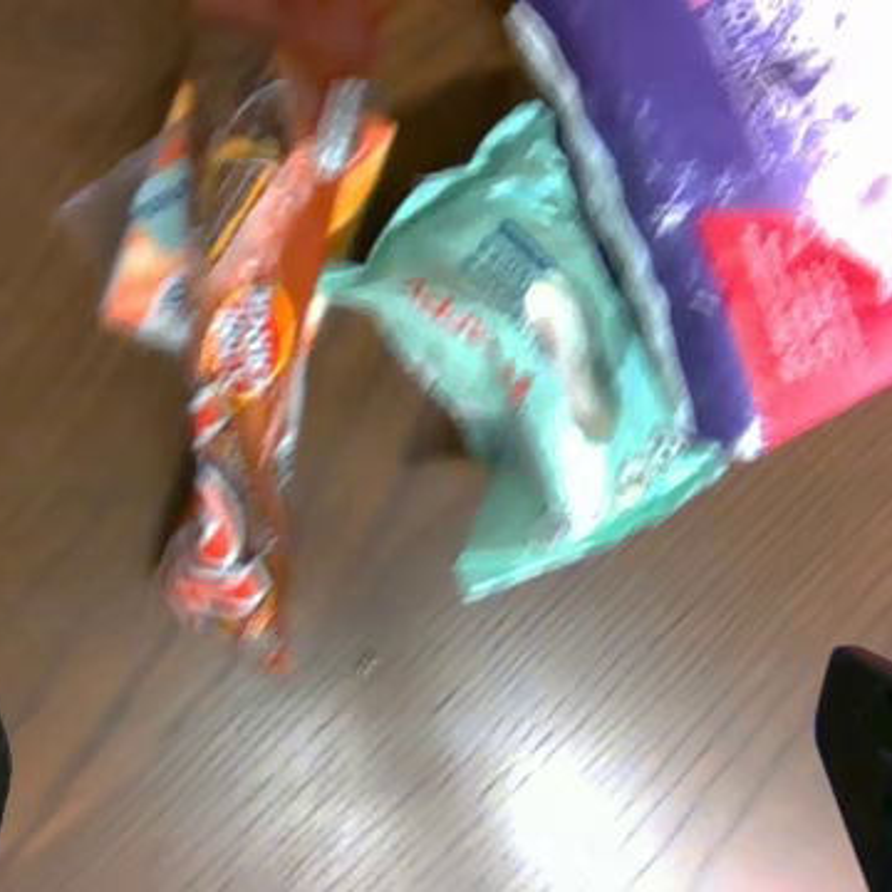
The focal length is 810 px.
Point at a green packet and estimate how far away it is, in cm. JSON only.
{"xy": [481, 286], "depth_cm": 20.0}
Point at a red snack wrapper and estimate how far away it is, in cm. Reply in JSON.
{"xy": [283, 50], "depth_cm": 17.7}
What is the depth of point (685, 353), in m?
0.213
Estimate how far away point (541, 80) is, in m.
0.210
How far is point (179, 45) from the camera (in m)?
0.224
